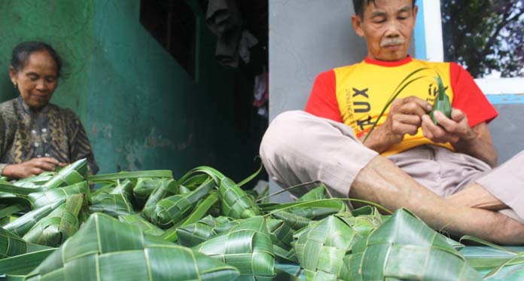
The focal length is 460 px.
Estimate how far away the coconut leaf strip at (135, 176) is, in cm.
100.9
